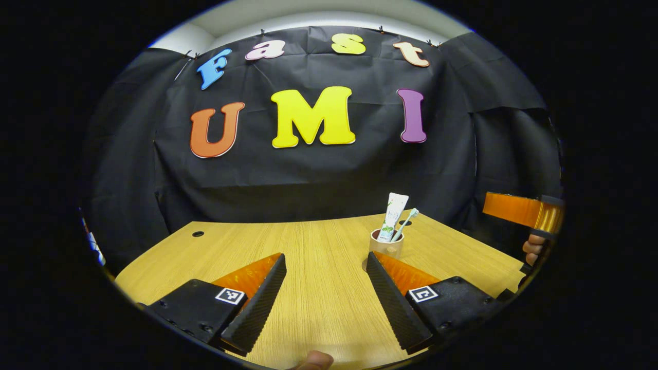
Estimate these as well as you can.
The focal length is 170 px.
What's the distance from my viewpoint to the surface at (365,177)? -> The photo places the surface at (365,177) at a depth of 606 millimeters.
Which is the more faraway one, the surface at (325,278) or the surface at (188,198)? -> Checking the surface at (325,278) against the surface at (188,198), the farther from the camera turns out to be the surface at (188,198).
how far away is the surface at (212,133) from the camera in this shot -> Relative to the camera, the surface at (212,133) sits at a depth of 508 millimeters.
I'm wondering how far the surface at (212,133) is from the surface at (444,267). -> The 3D distance between the surface at (444,267) and the surface at (212,133) comes to 918 millimeters.
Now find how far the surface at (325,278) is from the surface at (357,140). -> The surface at (325,278) lies at a distance from the surface at (357,140) of about 503 millimeters.
